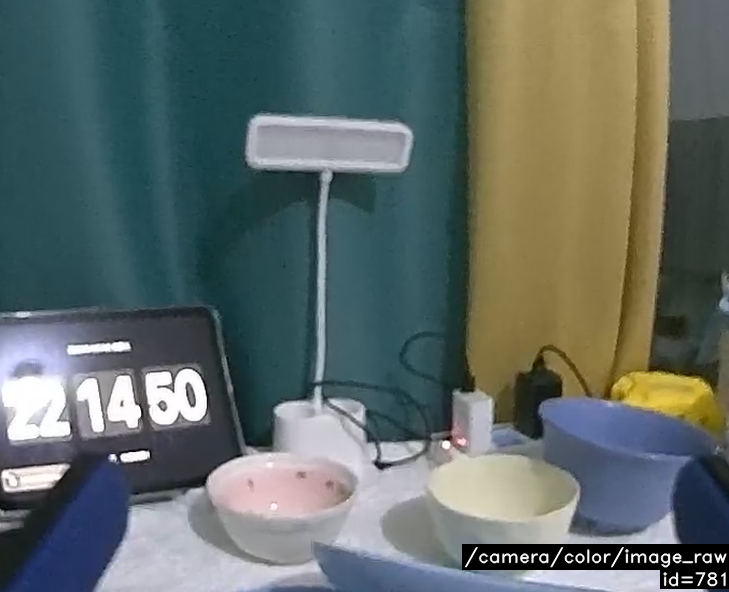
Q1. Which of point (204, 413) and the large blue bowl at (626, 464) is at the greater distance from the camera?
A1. point (204, 413)

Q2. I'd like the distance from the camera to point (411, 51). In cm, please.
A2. 66.6 cm

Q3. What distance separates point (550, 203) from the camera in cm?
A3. 67.7 cm

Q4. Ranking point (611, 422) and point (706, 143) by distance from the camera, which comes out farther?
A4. point (706, 143)

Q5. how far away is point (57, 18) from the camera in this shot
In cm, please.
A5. 55.0 cm

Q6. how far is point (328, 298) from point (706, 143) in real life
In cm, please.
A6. 97.0 cm

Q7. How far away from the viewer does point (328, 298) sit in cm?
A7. 66.2 cm

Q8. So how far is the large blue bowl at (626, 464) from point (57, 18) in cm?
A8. 64.1 cm

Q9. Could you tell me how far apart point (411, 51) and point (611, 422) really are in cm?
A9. 43.0 cm

